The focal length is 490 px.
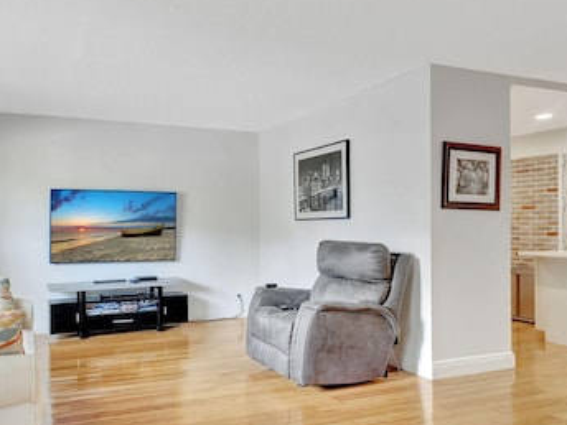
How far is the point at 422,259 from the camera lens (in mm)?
3770

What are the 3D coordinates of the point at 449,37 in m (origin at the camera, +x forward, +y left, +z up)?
(3.20, -0.98, 1.07)

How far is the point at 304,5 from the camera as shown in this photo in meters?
2.66

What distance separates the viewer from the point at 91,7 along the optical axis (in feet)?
8.24

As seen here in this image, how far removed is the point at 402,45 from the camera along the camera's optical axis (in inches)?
131

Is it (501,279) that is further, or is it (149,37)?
(501,279)

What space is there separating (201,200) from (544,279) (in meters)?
3.61

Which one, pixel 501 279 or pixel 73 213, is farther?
pixel 73 213

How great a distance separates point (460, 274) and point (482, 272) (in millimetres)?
219

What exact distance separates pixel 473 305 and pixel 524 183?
3.34m

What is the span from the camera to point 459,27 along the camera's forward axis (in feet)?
10.0

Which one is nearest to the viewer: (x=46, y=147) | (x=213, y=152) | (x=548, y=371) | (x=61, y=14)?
(x=61, y=14)

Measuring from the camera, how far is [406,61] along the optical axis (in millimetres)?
3652

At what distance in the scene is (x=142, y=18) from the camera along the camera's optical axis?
2694 mm

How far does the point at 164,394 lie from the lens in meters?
3.11

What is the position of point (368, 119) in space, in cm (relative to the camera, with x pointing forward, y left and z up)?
(433, -69, 79)

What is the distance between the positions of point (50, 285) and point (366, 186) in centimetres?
317

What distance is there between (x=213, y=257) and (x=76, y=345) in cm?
193

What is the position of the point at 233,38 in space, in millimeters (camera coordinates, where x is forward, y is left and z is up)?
(3065, 331, 1088)

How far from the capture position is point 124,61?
3370 millimetres

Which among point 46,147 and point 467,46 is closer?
point 467,46

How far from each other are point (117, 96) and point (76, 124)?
1.07 meters

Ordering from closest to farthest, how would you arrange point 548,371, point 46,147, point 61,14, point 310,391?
1. point 61,14
2. point 310,391
3. point 548,371
4. point 46,147
